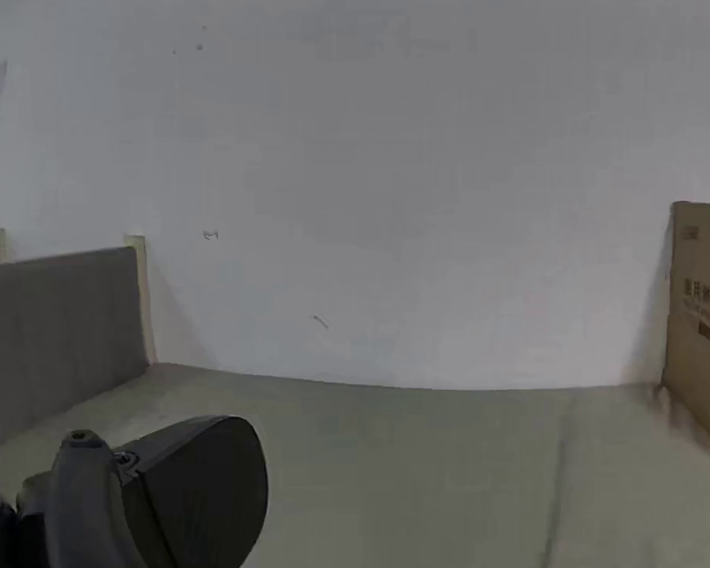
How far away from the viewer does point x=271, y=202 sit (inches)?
46.8in.
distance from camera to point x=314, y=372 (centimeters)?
124.1cm.
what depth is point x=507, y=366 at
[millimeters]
1091mm.
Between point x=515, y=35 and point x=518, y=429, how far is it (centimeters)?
94.7cm.
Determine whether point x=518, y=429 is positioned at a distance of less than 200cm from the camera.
Yep.
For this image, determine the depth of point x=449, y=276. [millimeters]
1090mm.
